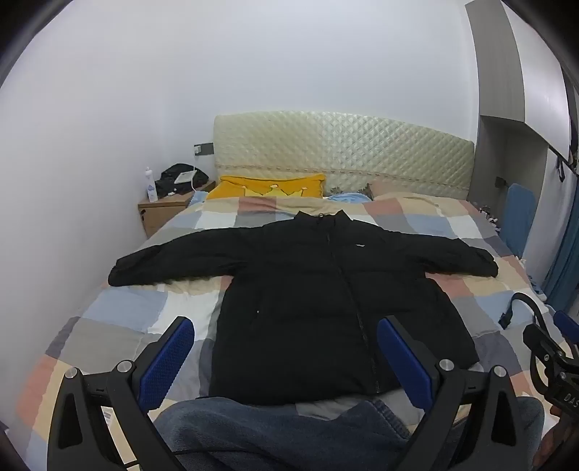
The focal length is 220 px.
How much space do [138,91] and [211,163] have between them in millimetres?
798

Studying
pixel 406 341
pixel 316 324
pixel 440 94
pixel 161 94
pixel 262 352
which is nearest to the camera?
pixel 406 341

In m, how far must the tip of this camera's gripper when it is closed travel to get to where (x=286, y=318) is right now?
0.31

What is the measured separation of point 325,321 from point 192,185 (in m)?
1.27

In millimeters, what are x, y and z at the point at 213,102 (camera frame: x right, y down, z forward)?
(-496, -1015, 1193)

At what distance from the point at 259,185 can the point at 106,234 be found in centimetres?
94.6

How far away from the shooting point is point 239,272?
59.9 cm

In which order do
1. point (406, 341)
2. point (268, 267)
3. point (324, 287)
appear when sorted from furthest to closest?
point (268, 267)
point (324, 287)
point (406, 341)

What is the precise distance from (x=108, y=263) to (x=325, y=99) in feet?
5.33

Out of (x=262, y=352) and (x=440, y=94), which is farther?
(x=440, y=94)

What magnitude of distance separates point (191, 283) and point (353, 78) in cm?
140.6

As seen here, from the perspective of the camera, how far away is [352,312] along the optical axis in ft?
1.42

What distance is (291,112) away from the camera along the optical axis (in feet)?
3.69

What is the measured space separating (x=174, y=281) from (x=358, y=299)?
516 mm

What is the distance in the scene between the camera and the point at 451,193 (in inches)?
46.00

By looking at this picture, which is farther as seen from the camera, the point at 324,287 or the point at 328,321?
the point at 324,287

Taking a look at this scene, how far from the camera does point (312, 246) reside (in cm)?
68.4

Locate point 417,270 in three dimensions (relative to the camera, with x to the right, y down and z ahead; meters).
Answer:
(0.393, 0.050, 0.586)

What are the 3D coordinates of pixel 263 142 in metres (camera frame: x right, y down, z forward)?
(-0.143, -0.673, 1.228)

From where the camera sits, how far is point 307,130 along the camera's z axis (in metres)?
1.17

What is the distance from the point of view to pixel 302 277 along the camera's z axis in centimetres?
56.9

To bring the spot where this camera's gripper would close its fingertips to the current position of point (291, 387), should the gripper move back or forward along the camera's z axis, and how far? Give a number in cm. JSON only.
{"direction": "forward", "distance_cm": 17.2}

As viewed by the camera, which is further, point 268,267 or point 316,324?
point 268,267

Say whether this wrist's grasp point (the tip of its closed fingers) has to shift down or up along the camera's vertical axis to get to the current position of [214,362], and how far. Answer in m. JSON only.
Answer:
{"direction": "down", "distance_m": 0.144}

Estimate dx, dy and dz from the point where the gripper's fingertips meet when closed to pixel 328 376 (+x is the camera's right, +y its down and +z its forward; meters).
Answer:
(0.065, 0.157, 0.177)

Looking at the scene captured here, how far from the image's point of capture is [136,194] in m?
1.18

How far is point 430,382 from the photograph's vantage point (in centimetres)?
5.7
